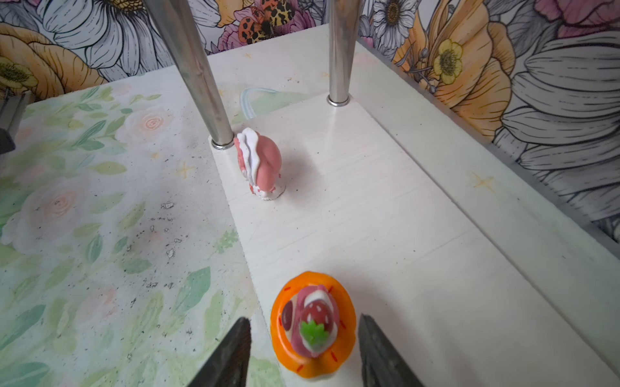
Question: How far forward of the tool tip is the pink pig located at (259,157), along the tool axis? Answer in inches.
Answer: The pink pig located at (259,157) is 4.2 inches ahead.

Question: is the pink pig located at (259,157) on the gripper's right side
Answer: no

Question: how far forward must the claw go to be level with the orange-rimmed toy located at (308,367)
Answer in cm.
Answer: It's 0.7 centimeters.

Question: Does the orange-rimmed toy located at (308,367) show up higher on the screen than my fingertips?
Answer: No.

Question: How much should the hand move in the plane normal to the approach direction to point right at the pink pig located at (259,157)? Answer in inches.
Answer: The sideways and vertical offset from the gripper's axis to the pink pig located at (259,157) is 1.3 inches left and 1.6 inches up.

